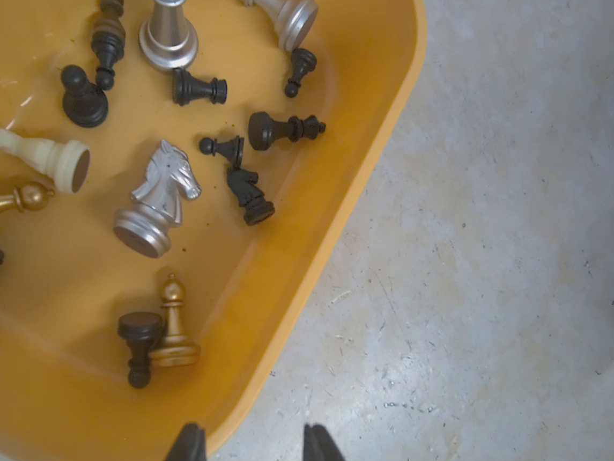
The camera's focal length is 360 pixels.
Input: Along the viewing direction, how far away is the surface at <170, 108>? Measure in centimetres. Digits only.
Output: 18.6
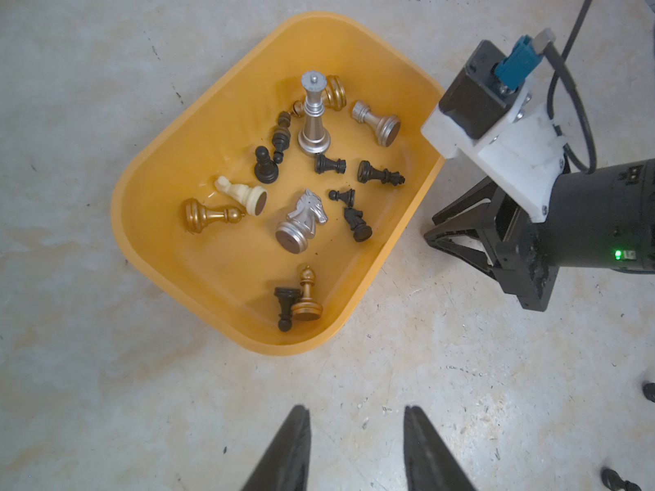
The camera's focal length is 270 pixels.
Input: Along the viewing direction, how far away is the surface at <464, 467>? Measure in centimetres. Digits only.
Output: 20.9
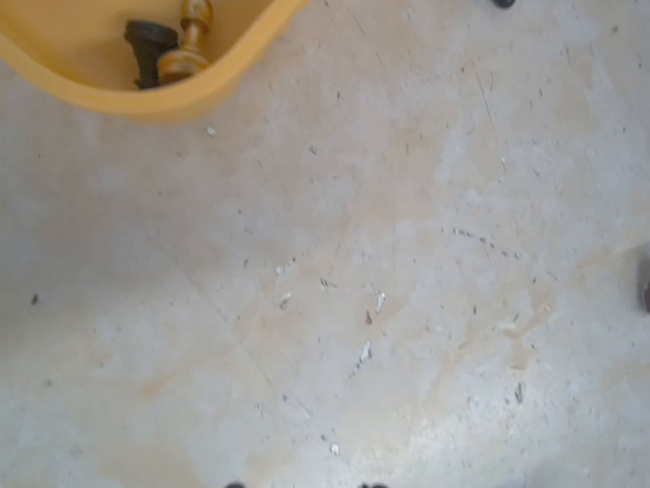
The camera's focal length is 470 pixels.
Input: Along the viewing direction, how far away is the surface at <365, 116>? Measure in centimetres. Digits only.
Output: 21.3
